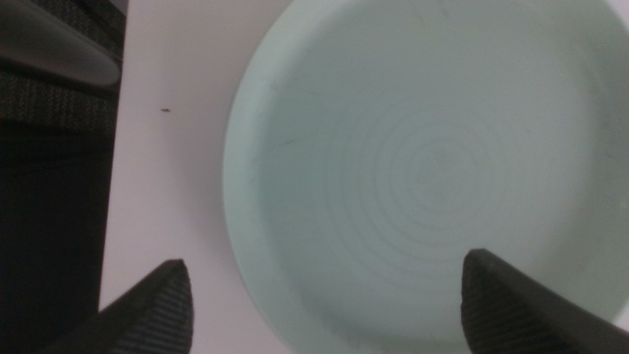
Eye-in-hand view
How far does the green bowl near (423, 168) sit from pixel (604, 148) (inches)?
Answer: About 3.4 in.
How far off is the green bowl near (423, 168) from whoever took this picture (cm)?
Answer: About 19.3 cm.
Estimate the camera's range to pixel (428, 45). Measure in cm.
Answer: About 19.1 cm.
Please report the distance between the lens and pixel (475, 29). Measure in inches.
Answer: About 7.6 in.
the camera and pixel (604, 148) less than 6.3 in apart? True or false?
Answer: False.
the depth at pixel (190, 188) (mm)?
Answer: About 183 mm.
